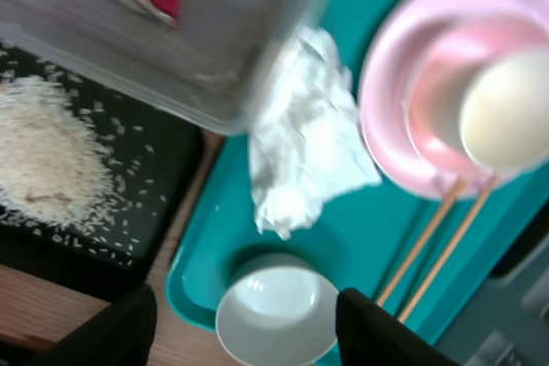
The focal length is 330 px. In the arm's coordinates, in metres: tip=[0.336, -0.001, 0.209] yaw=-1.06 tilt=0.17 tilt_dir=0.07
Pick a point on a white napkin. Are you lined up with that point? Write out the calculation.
White napkin: pixel (311, 164)
Spot straight below the gripper: (230, 153)
Gap right in the image ≈ 0.070 m
Gap up in the image ≈ -0.007 m
Image right, in the arm's axes = (cos(yaw), sin(yaw)) = (cos(-1.06), sin(-1.06)) = (0.489, -0.872)
Image up, in the arm's axes = (-sin(yaw), cos(yaw)) = (0.872, 0.489)
Move = gap right · image right + gap up · image up = 0.070 · (0.489, -0.872) + (-0.007) · (0.872, 0.489) = (0.028, -0.064) m
New position = tip + move = (0.336, -0.001) + (0.028, -0.064) = (0.364, -0.065) m
Distance to move = √(0.028² + (-0.064)²) = 0.070 m
Lined up (within 0.02 m)? 0.070 ≥ 0.02, so no
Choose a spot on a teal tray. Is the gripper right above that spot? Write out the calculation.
Teal tray: pixel (356, 244)
Spot straight below the gripper: (230, 153)
Gap right in the image ≈ 0.128 m
Gap up in the image ≈ -0.097 m
Image right, in the arm's axes = (cos(yaw), sin(yaw)) = (cos(-1.06), sin(-1.06)) = (0.489, -0.872)
Image up, in the arm's axes = (-sin(yaw), cos(yaw)) = (0.872, 0.489)
Move = gap right · image right + gap up · image up = 0.128 · (0.489, -0.872) + (-0.097) · (0.872, 0.489) = (-0.022, -0.159) m
New position = tip + move = (0.336, -0.001) + (-0.022, -0.159) = (0.314, -0.160) m
Distance to move = √((-0.022)² + (-0.159)²) = 0.161 m
Lined up (within 0.02 m)? 0.161 ≥ 0.02, so no
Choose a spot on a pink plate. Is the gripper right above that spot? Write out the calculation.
Pink plate: pixel (422, 16)
Spot straight below the gripper: (230, 153)
Gap right in the image ≈ 0.152 m
Gap up in the image ≈ 0.112 m
Image right, in the arm's axes = (cos(yaw), sin(yaw)) = (cos(-1.06), sin(-1.06)) = (0.489, -0.872)
Image up, in the arm's axes = (-sin(yaw), cos(yaw)) = (0.872, 0.489)
Move = gap right · image right + gap up · image up = 0.152 · (0.489, -0.872) + 0.112 · (0.872, 0.489) = (0.172, -0.078) m
New position = tip + move = (0.336, -0.001) + (0.172, -0.078) = (0.508, -0.079) m
Distance to move = √(0.172² + (-0.078)²) = 0.189 m
Lined up (within 0.02 m)? 0.189 ≥ 0.02, so no
